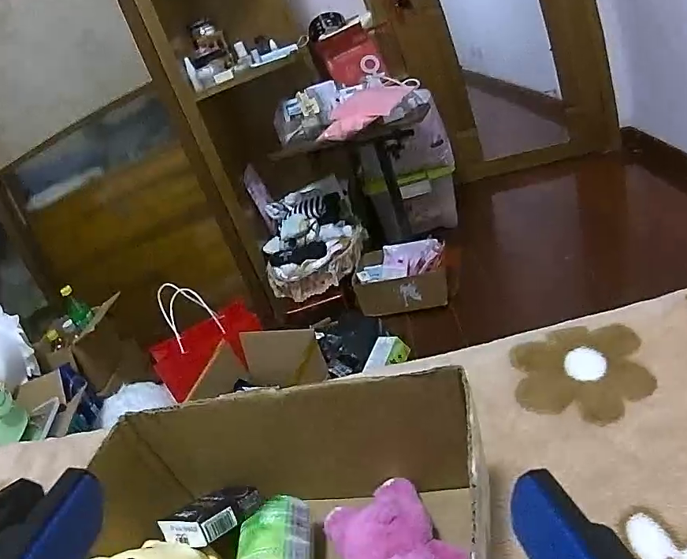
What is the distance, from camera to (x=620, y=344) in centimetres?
35.1

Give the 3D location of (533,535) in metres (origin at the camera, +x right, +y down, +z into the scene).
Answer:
(0.044, 0.056, 0.093)

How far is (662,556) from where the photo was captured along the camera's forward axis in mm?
200

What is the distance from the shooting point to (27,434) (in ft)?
2.73

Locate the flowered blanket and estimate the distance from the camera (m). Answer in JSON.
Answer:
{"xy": [665, 441], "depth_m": 0.264}

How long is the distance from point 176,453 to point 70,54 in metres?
1.21

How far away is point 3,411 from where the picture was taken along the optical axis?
755mm

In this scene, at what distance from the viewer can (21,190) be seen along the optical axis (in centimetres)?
131.5

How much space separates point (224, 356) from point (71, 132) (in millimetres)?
828

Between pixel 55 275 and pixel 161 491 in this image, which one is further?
pixel 55 275

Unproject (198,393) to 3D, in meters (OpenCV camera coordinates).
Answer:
(-0.255, 0.197, 0.813)

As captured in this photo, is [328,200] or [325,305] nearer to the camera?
[325,305]

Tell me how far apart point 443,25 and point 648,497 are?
1762 mm

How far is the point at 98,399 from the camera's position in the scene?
104.2 centimetres

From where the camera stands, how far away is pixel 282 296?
1.30m

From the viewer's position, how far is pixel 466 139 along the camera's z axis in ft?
5.97

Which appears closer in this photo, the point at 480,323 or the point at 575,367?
the point at 575,367

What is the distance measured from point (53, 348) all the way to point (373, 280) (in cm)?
88.4
